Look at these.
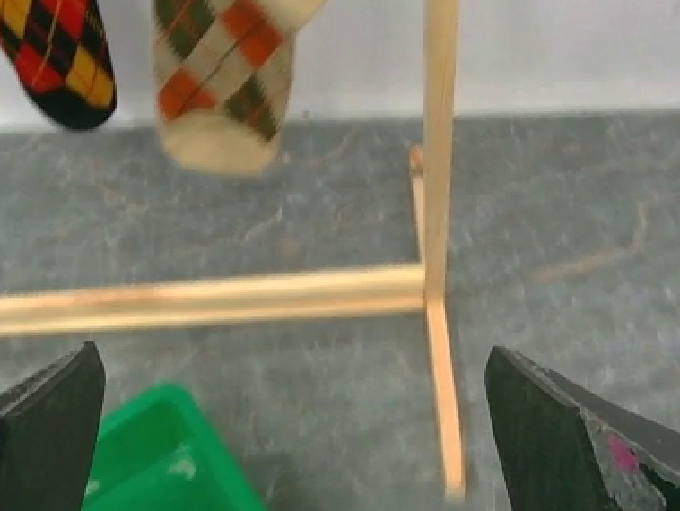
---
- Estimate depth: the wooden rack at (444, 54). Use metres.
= 0.320
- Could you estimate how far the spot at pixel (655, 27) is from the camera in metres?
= 0.559
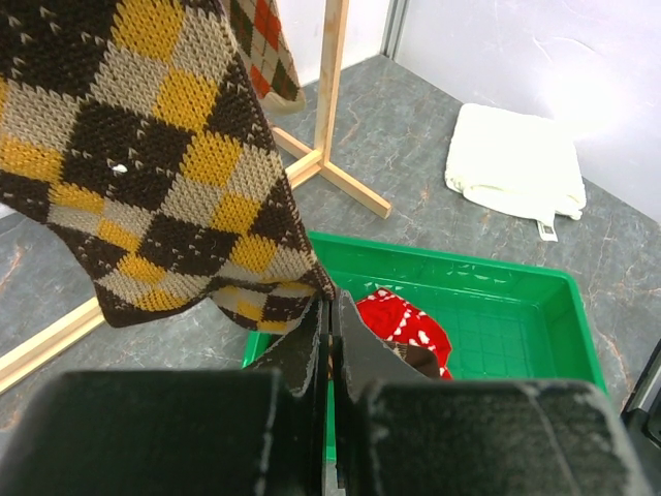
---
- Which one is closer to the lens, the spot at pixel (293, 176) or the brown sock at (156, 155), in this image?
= brown sock at (156, 155)
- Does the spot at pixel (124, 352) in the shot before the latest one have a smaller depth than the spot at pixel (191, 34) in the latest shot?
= no
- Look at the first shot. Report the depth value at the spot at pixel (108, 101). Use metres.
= 0.497
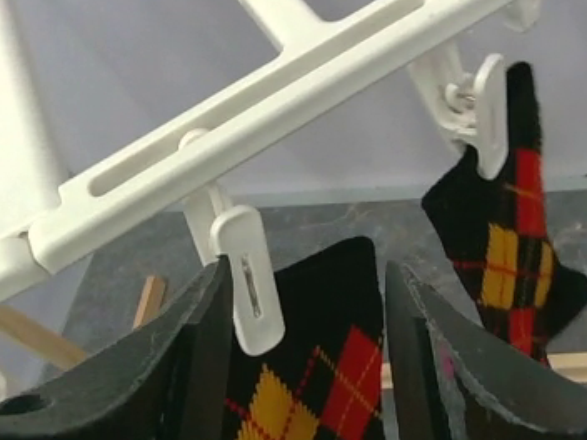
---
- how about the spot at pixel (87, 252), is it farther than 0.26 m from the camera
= no
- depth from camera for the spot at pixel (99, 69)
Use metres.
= 0.714
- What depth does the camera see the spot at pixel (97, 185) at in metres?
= 0.167
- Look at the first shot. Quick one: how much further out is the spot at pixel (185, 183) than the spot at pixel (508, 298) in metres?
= 0.094
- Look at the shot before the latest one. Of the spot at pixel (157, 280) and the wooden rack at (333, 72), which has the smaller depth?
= spot at pixel (157, 280)
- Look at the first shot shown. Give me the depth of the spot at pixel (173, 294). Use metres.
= 0.477
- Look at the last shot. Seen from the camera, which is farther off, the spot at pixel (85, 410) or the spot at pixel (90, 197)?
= spot at pixel (90, 197)
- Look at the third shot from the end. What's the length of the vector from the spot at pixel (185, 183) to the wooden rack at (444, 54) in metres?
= 0.328
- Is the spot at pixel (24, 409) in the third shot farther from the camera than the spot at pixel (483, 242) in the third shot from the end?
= no
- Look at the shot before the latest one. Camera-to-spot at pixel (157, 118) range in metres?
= 0.097
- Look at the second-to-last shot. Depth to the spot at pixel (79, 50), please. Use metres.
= 0.087
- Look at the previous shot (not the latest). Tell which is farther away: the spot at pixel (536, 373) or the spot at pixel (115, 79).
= spot at pixel (536, 373)
